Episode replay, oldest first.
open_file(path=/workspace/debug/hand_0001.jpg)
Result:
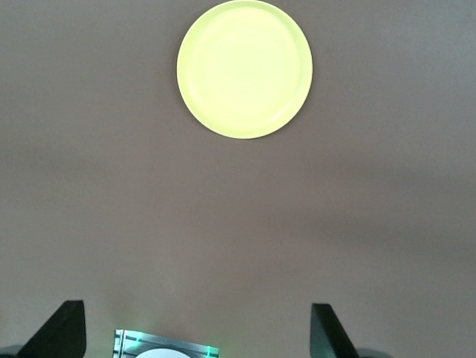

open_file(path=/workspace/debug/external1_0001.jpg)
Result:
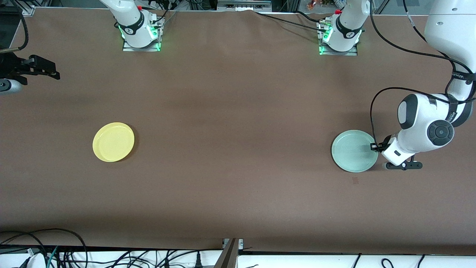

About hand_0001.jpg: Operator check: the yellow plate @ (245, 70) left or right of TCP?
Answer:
right
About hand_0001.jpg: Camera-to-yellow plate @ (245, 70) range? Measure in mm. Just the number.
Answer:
536
